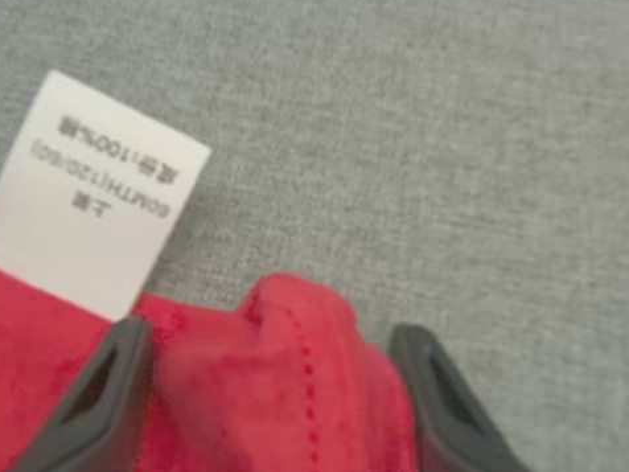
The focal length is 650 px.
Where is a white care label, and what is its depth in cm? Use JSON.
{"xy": [91, 193], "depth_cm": 9.5}
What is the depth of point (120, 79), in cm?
12.3
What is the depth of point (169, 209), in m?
0.10
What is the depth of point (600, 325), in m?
0.10
